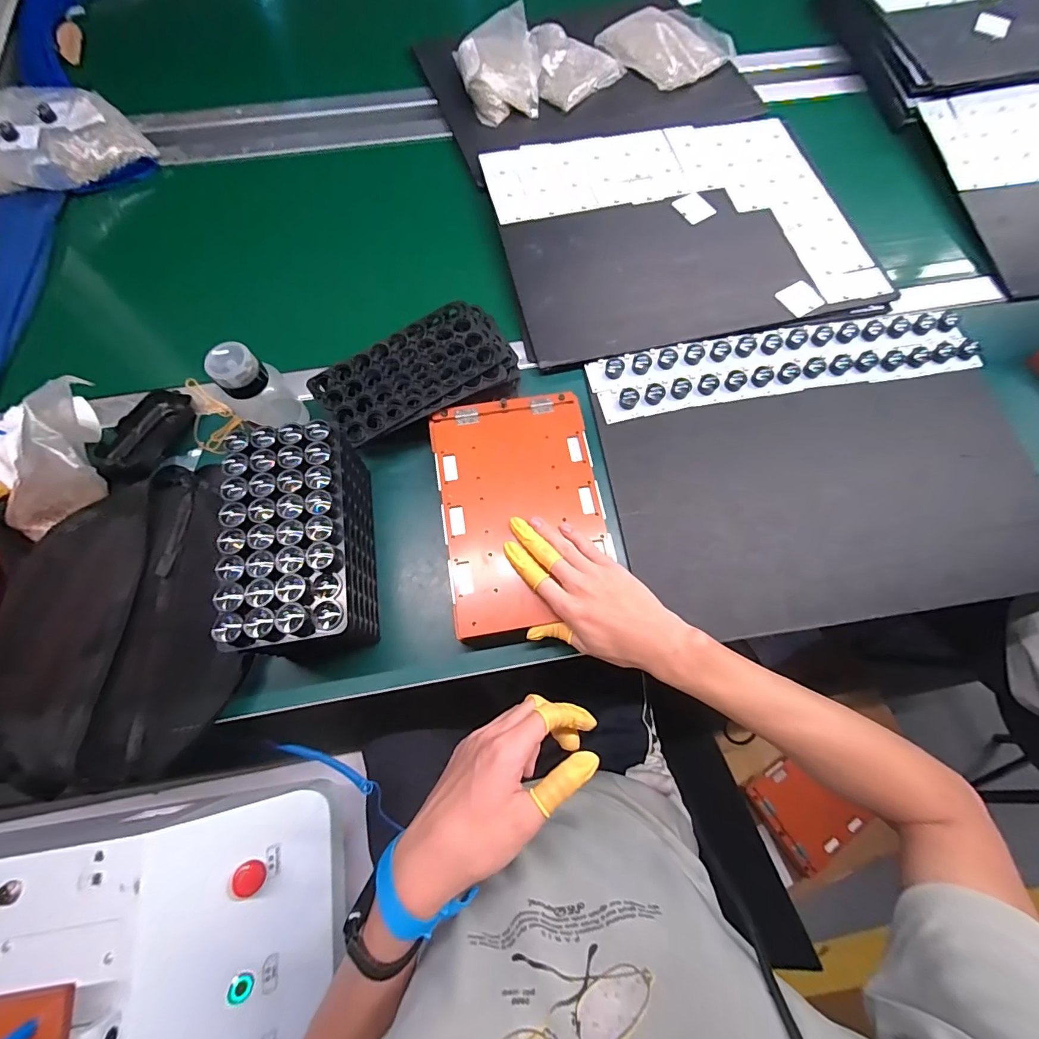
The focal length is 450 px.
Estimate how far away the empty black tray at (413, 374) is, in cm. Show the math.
Edge pixels: (337, 426), (503, 337)
True size ≈ 21.9 cm
Apparent size = √((503 - 337)² + (426 - 337)²) = 188 px
Distance = focal length · true size / apparent size = 450 · 21.9 / 188 = 52.4 cm
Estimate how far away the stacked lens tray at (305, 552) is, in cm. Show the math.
Edge pixels: (288, 424), (288, 656)
True size ≈ 22.0 cm
Apparent size = 656 - 424 = 232 px
Distance = focal length · true size / apparent size = 450 · 22.0 / 232 = 42.7 cm
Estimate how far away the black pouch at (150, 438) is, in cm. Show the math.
Edge pixels: (104, 478), (189, 396)
True size ≈ 13.1 cm
Apparent size = √((189 - 104)² + (478 - 396)²) = 118 px
Distance = focal length · true size / apparent size = 450 · 13.1 / 118 = 50.0 cm
